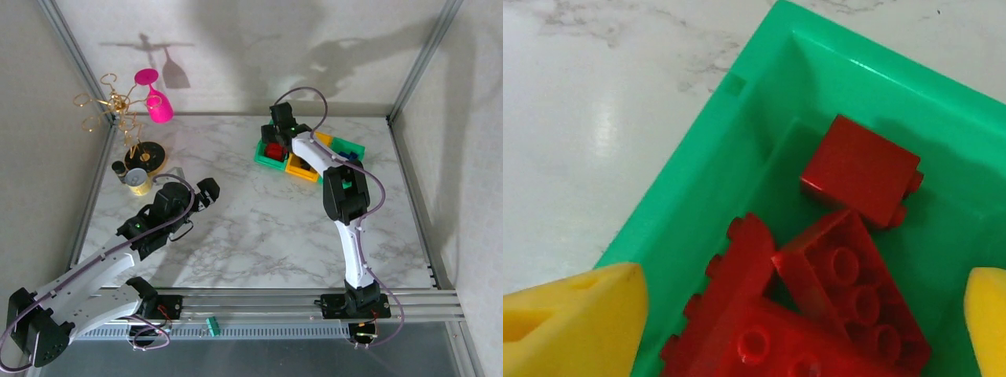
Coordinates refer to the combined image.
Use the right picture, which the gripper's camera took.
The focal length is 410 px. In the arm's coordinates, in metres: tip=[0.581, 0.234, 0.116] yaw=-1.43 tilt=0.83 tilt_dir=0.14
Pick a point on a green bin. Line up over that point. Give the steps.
Green bin: at (774, 106)
Spot straight below the gripper: (806, 295)
Error right in the image ≈ -0.013 m
Error up in the image ≈ 0.065 m
Image right, in the arm's axes = (cos(yaw), sin(yaw)) = (cos(-1.43), sin(-1.43)) = (0.140, -0.990)
Image up, in the arm's axes = (-sin(yaw), cos(yaw)) = (0.990, 0.140)
Move = error right * image right + error up * image up = -0.013 * (0.140, -0.990) + 0.065 * (0.990, 0.140) = (0.063, 0.022) m
New position = tip + move = (0.581, 0.234) + (0.063, 0.022) = (0.644, 0.256) m
Length of the move = sqrt(0.063^2 + 0.022^2) = 0.067 m
Lined up to begin with (within 0.02 m)? 0.067 >= 0.02, so no
